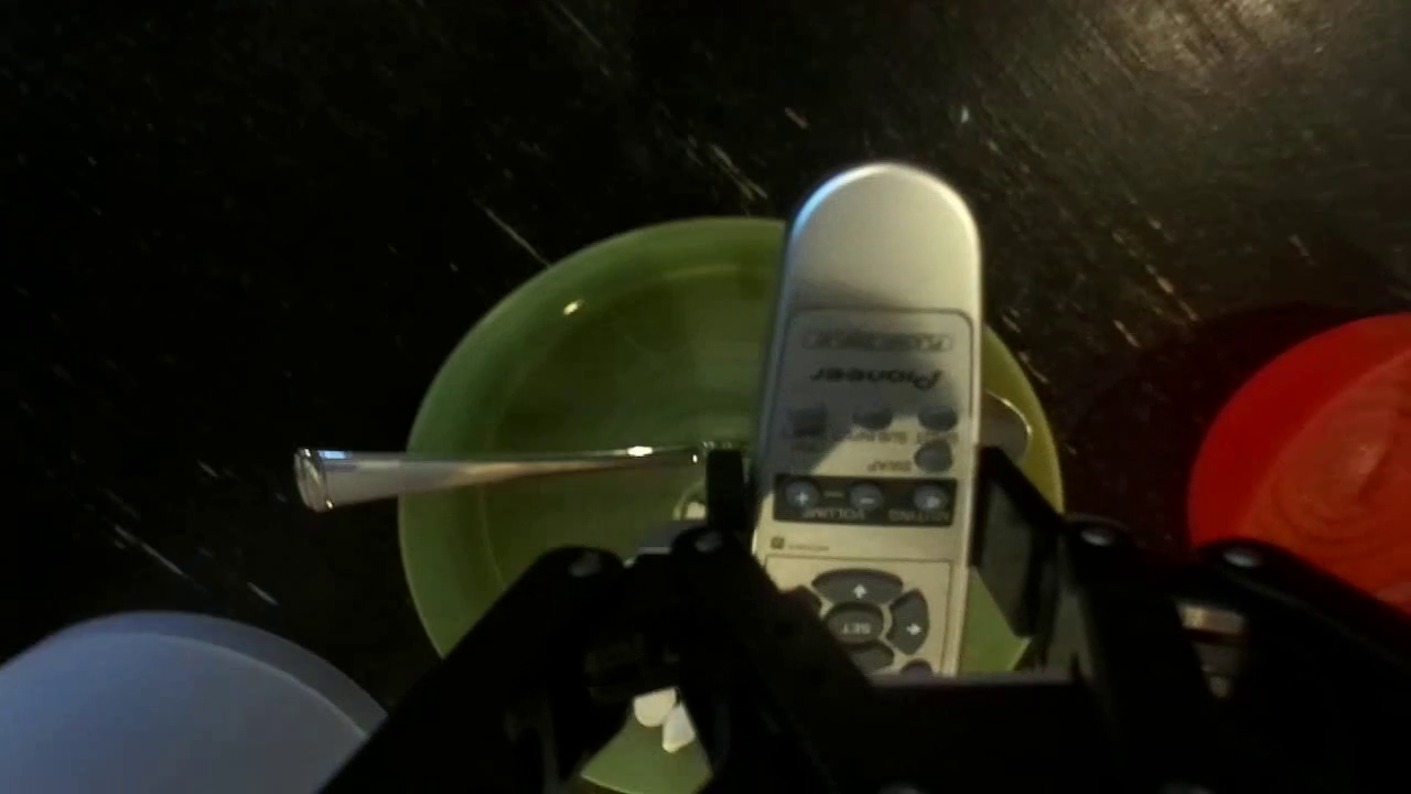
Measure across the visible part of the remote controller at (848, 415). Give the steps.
Real span ~ 4.1 cm
Edges: (762, 409), (977, 425)
Span in pixels = sqrt((977 - 762)**2 + (425 - 409)**2) = 216 px
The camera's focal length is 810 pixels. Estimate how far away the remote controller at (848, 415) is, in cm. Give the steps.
Depth = focal length * real span / span in pixels = 810 * 4.1 / 216 = 15.4 cm
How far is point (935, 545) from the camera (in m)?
0.16
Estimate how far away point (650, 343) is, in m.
0.23
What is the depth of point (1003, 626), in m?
0.24
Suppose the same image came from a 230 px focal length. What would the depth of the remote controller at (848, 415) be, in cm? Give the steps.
Depth = focal length * real span / span in pixels = 230 * 4.1 / 216 = 4.4 cm
